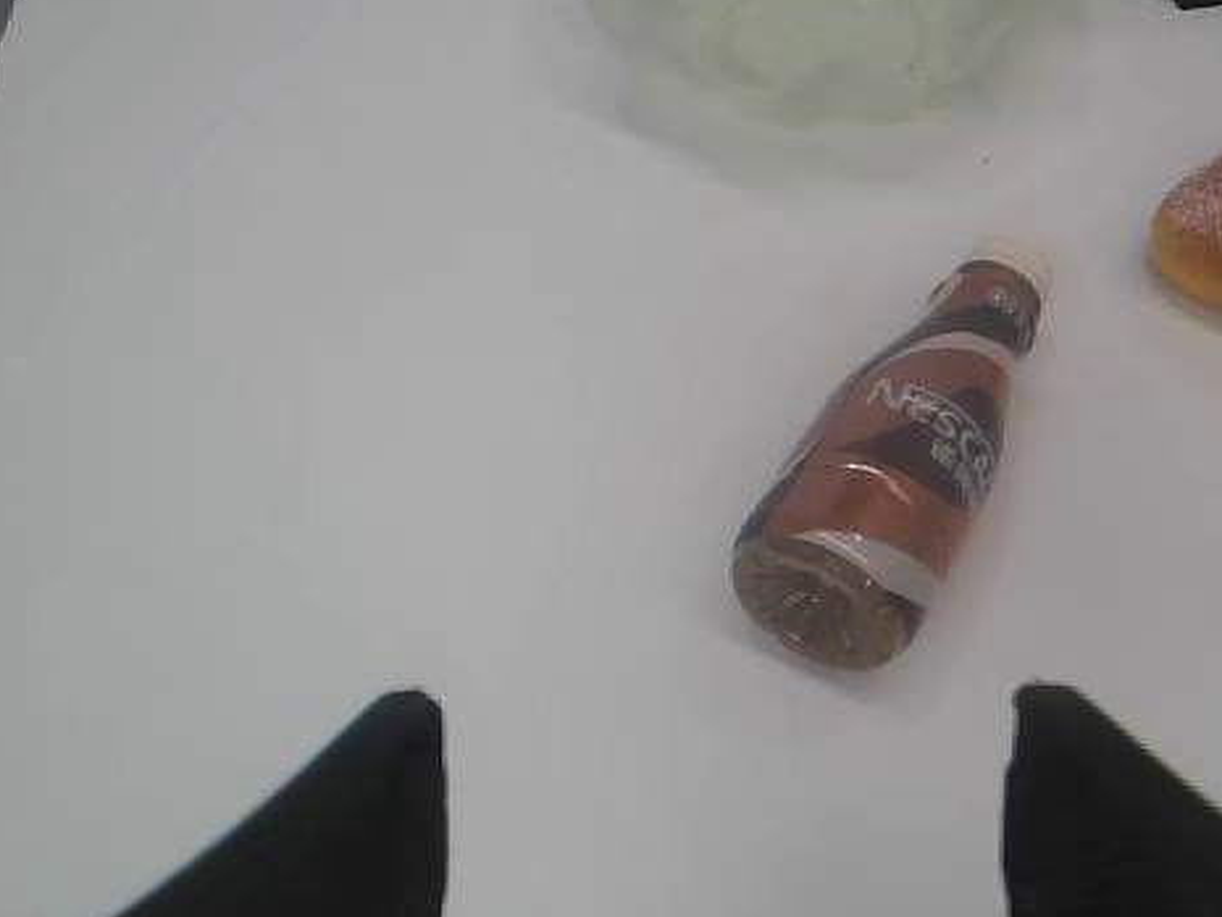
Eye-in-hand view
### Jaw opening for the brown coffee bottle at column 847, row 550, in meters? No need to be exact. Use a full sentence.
The real-world width of the brown coffee bottle at column 847, row 550 is close to 0.05 meters.

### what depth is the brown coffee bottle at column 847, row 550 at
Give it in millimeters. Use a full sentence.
The camera is separated from the brown coffee bottle at column 847, row 550 by 347 millimeters.

